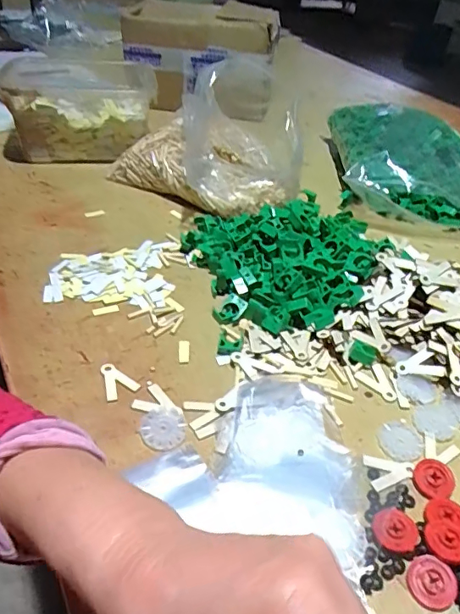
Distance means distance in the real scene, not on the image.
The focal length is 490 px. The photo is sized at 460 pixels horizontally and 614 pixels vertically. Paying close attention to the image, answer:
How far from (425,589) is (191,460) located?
0.193 meters

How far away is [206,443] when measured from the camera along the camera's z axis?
42.0cm

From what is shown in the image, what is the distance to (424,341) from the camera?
505 mm

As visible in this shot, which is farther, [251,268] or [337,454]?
[251,268]

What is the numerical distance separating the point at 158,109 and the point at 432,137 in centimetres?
51.9

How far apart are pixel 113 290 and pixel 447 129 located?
61.7cm

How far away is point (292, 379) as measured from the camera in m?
0.479

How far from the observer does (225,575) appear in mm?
170

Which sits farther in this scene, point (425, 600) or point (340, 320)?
point (340, 320)

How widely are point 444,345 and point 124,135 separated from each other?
22.48 inches

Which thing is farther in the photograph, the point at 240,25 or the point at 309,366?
the point at 240,25

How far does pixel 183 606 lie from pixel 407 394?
363 millimetres

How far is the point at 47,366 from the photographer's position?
0.468 meters

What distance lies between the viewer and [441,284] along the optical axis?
1.729 ft

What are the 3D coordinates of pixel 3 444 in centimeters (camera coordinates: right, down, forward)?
(-11.5, 7.0, 25.3)

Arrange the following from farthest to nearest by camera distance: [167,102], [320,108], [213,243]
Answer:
1. [320,108]
2. [167,102]
3. [213,243]

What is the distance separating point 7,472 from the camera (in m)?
0.249

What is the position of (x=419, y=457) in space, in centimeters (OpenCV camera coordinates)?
(16.4, 13.0, 42.2)

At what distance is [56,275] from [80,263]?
34 millimetres

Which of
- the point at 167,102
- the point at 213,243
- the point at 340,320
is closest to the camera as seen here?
the point at 340,320

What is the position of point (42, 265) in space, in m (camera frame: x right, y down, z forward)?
(-0.224, -0.050, 0.593)

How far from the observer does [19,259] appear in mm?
588

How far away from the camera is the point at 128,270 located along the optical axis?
0.585m
